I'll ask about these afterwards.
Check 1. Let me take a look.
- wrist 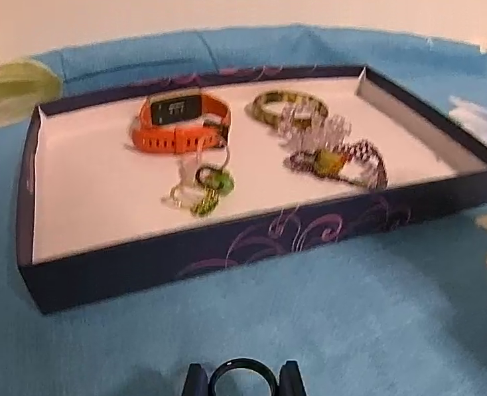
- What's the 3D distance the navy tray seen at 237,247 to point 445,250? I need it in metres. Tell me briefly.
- Somewhere around 0.120 m.
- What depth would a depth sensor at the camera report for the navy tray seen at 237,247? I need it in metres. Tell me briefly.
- Depth: 0.182 m.
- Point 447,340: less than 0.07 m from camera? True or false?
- False.
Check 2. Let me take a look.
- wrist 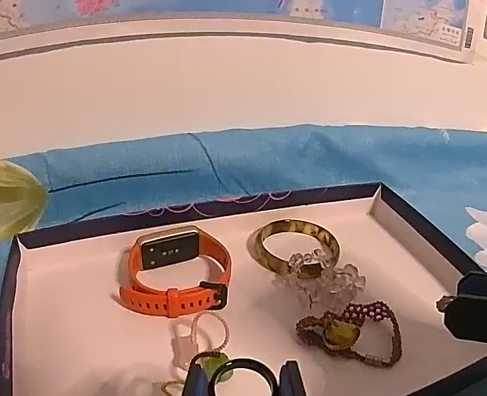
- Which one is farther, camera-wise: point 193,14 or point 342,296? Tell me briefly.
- Probably point 193,14.
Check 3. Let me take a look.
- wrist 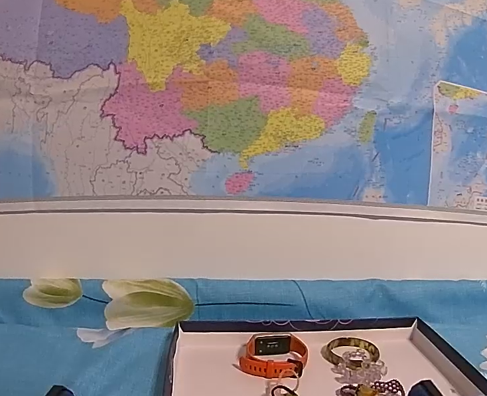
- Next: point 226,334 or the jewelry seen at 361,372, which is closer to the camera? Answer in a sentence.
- The jewelry seen at 361,372 is nearer the lens.
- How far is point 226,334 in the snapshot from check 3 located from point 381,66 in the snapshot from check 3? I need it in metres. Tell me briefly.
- Around 0.409 m, point to point.
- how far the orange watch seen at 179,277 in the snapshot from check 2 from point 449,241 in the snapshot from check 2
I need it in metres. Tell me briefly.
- Looks like 0.196 m.
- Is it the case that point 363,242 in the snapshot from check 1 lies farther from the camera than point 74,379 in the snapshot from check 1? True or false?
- True.
